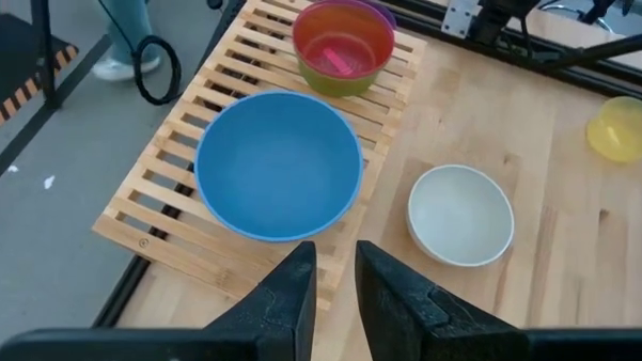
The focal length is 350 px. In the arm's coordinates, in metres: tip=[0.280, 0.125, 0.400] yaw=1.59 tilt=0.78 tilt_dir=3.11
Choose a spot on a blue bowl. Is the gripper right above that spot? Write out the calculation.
Blue bowl: at (278, 161)
Where the gripper would land: (305, 331)
Gap right in the image ≈ -0.034 m
Gap up in the image ≈ 0.152 m
Image right, in the arm's axes = (cos(yaw), sin(yaw)) = (cos(1.59), sin(1.59)) = (-0.019, 1.000)
Image up, in the arm's axes = (-sin(yaw), cos(yaw)) = (-1.000, -0.019)
Move = gap right × image right + gap up × image up = -0.034 × (-0.019, 1.000) + 0.152 × (-1.000, -0.019) = (-0.151, -0.037) m
Target = tip + move = (0.280, 0.125) + (-0.151, -0.037) = (0.129, 0.088) m
Distance to move = √((-0.151)² + (-0.037)²) = 0.155 m
Lined up (within 0.02 m)? 0.155 ≥ 0.02, so no
